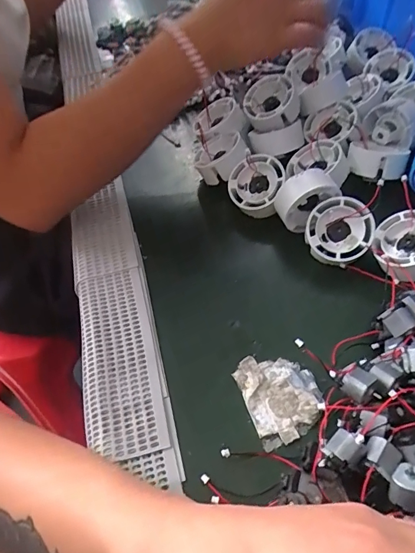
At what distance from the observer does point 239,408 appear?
30.8 centimetres

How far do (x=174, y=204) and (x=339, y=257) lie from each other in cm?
18.9

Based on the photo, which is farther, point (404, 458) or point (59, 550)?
point (404, 458)

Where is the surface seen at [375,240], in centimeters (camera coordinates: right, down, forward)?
(13.9, -3.0, 35.1)

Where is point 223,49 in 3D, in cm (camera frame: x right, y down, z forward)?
(1.5, -20.3, 37.8)

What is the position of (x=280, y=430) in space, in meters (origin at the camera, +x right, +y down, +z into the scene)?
(0.051, 0.107, 0.294)

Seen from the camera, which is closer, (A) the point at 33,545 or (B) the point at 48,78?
(A) the point at 33,545

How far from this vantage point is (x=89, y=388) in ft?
1.083

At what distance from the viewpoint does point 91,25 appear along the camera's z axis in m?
0.665

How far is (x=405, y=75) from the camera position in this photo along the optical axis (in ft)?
1.553

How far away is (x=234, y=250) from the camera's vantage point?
1.333 feet

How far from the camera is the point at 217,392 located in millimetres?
318

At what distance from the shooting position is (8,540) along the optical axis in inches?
8.97

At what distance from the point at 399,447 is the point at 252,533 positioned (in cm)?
12.7

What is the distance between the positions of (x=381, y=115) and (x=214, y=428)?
13.29 inches

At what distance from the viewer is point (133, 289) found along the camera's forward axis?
381mm

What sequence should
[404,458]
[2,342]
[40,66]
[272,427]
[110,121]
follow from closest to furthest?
1. [404,458]
2. [272,427]
3. [110,121]
4. [2,342]
5. [40,66]

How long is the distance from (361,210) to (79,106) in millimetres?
243

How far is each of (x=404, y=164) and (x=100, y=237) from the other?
290 millimetres

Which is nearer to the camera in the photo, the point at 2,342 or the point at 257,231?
the point at 257,231

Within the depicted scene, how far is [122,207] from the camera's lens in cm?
41.9

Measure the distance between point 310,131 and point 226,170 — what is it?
0.342 feet

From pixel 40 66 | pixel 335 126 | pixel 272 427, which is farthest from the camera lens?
pixel 40 66
